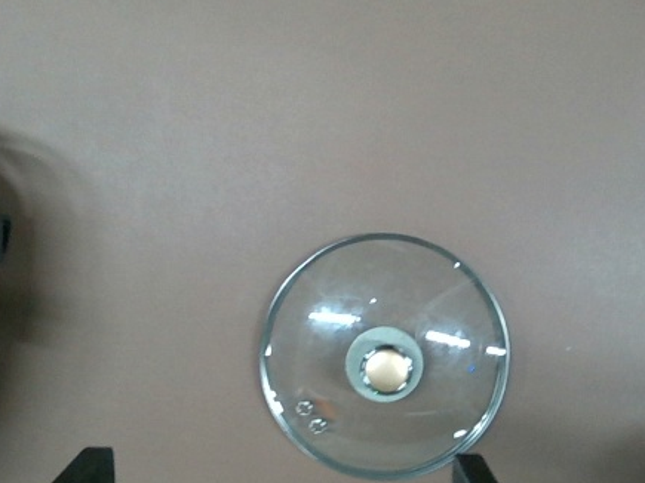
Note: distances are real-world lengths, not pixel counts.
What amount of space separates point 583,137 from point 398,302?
24.0 centimetres

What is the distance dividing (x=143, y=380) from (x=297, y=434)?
0.531 feet

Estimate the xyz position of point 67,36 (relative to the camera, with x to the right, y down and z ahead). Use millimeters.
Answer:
(-254, -204, 578)

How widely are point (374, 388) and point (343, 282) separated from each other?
0.113 metres

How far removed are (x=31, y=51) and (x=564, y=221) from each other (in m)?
0.552

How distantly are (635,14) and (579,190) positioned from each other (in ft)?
0.587

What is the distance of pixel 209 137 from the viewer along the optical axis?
1.869ft

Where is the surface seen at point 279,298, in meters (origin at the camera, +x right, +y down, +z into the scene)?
(-0.042, 0.056, 0.560)

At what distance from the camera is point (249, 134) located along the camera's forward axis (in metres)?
0.569

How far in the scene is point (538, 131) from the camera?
22.04 inches

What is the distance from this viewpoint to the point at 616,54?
56.1cm

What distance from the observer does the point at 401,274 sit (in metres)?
0.558

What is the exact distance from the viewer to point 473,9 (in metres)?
0.567

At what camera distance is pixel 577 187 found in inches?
21.91

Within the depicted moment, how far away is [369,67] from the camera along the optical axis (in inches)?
22.34

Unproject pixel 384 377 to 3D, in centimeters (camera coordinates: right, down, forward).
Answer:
(5.3, 11.7, 49.0)

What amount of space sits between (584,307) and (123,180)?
1.534ft

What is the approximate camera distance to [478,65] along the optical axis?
0.564 metres
